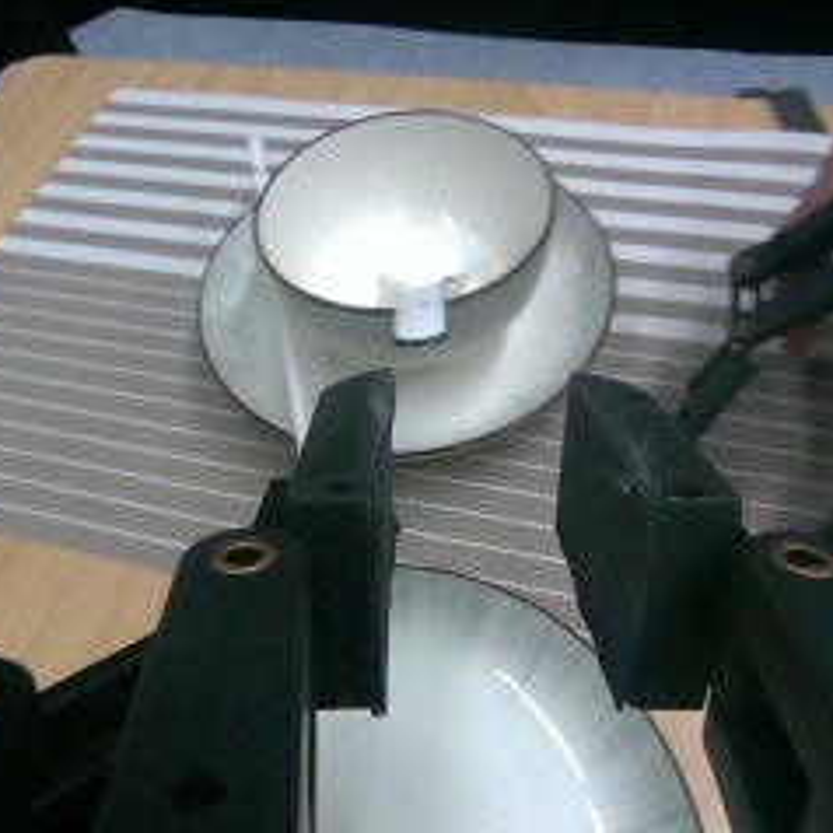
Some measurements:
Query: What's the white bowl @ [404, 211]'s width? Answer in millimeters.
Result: 112 mm
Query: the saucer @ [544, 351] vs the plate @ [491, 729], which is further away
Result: the saucer
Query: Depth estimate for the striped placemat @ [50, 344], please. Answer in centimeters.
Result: 37.0 cm
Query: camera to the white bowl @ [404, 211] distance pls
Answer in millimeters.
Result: 333 mm
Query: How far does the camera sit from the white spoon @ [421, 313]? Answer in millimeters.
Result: 241 mm
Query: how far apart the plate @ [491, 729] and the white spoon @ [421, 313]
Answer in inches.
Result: 5.2 in
